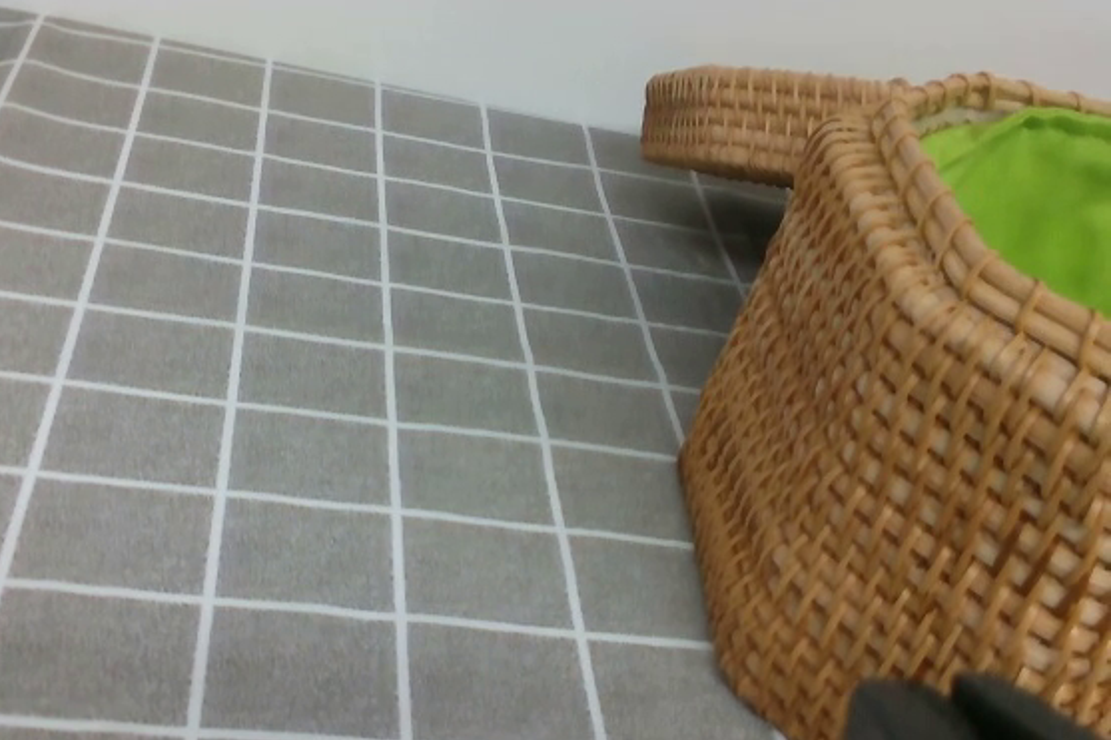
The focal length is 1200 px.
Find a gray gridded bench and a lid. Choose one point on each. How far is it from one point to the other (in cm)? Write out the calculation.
Gray gridded bench: pixel (236, 463), depth ~ 40.9 cm
Lid: pixel (742, 112), depth ~ 52.5 cm
Offset in the image plane ~ 25.0 cm
Depth offset = 52.5 - 40.9 = 11.6 cm
Total distance = sqrt(offset in the image plane**2 + depth offset**2) = sqrt(25.0**2 + 11.6**2) = 27.6 cm
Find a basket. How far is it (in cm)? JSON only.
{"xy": [892, 481], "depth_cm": 32.7}
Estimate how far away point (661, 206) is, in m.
0.649
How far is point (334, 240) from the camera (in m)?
0.541
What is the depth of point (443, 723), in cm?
34.5
